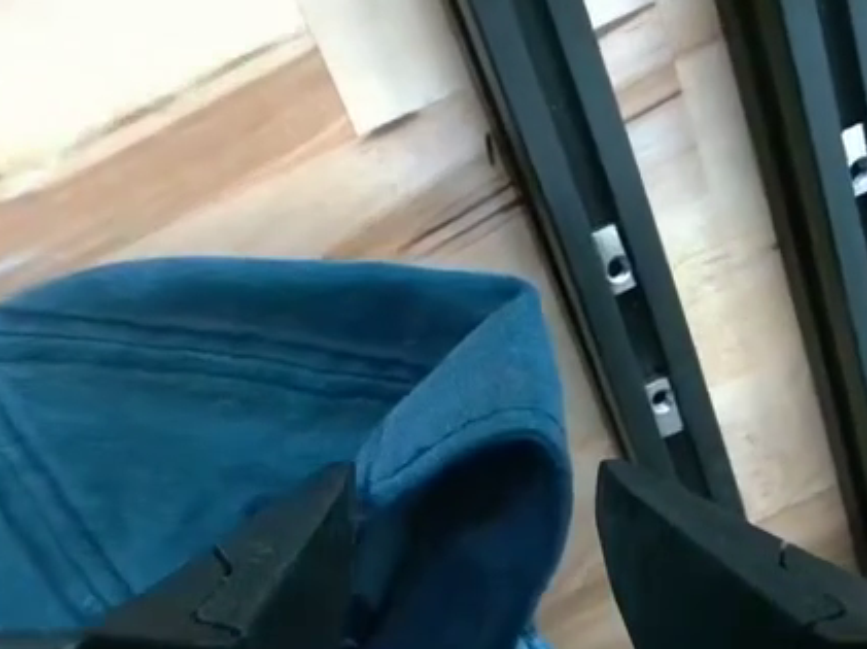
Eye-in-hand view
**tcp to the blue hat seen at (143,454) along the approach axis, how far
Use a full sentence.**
In the gripper's forward direction, the gap from the tips to the blue hat seen at (143,454) measures 3.2 cm.

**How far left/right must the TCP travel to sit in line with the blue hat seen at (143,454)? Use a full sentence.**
With respect to the gripper tips, the lateral displacement of the blue hat seen at (143,454) is 7.1 cm to the left.

